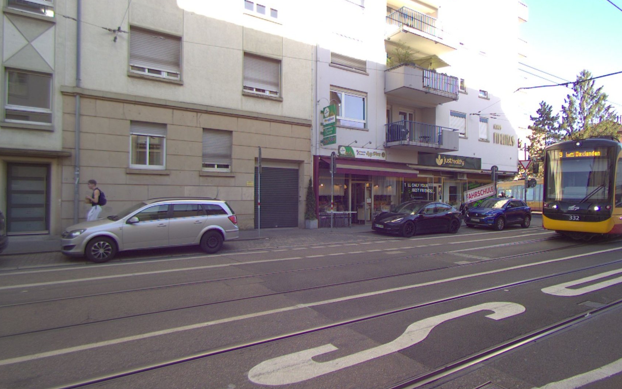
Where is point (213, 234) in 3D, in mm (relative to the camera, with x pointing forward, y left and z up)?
(10562, 2792, -1098)

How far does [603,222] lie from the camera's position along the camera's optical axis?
1119 cm

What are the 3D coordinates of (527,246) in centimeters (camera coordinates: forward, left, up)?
(1022, -629, -146)

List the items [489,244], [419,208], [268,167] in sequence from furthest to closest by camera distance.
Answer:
1. [419,208]
2. [268,167]
3. [489,244]

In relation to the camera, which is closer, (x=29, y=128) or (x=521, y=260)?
(x=521, y=260)

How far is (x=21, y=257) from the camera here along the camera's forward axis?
9.07m

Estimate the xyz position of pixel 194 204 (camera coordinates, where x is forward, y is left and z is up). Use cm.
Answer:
(1043, 330, -28)

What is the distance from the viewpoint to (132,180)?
12.9 m

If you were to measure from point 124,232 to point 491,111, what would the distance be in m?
20.5

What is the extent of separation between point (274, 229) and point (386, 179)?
8256mm

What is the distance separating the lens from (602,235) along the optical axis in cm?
1327

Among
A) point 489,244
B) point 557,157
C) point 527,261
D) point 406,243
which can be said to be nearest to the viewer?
point 527,261

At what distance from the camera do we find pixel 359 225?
54.3 feet

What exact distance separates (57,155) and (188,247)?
5.29m

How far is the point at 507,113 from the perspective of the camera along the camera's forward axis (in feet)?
82.4

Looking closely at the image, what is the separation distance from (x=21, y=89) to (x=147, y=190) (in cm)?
617

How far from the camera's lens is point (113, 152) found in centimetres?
1257

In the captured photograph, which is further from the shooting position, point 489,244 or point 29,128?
point 29,128

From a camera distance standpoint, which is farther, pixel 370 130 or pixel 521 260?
pixel 370 130

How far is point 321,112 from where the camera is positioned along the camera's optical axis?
665 inches

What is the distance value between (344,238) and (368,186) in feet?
21.4

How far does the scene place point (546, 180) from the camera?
498 inches

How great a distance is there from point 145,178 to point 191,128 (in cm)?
243
